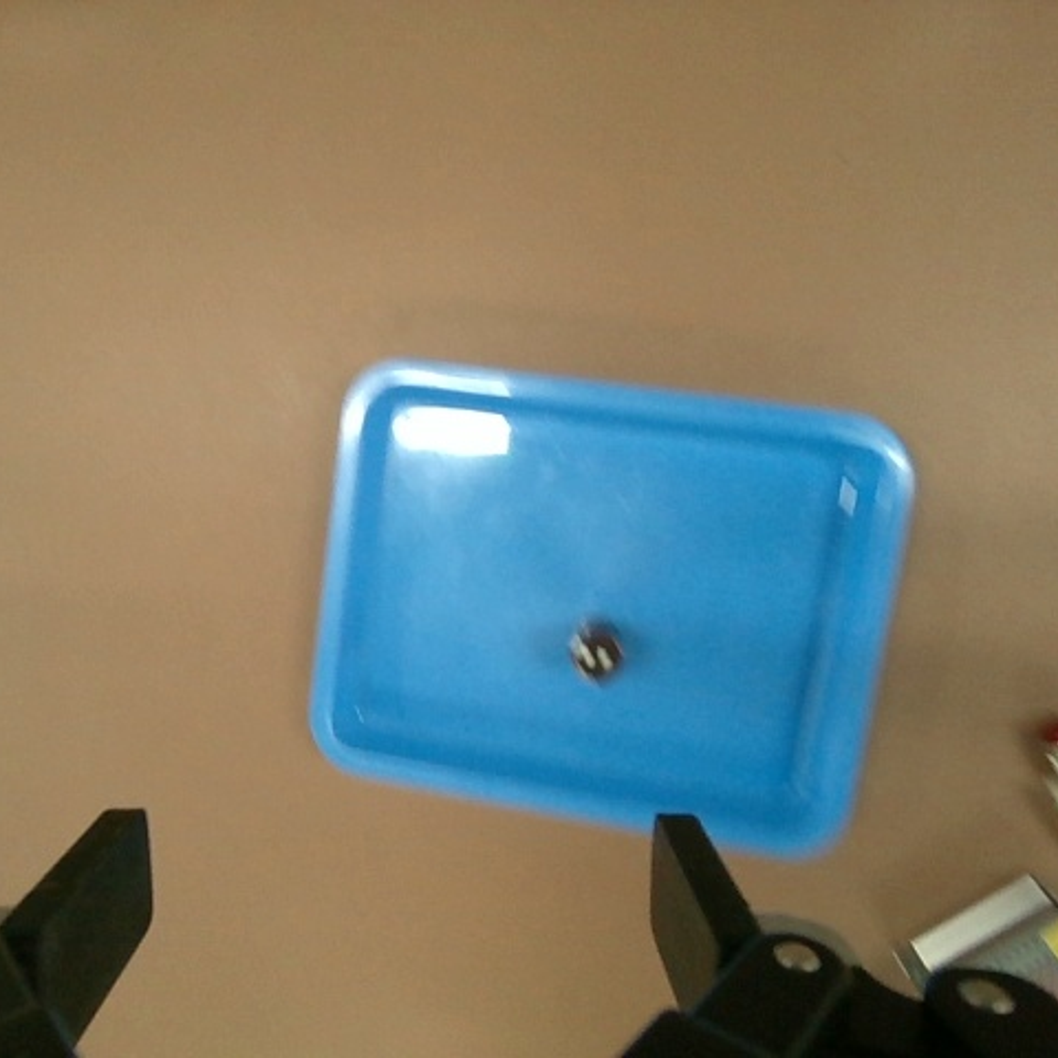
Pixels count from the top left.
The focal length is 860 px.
Question: How far is the blue tray at x=514, y=512 from me, looking through this camera in inches?
Answer: 21.5

Question: How wide is the blue tray at x=514, y=512 from the gripper's point of view in inches?
Answer: 13.4

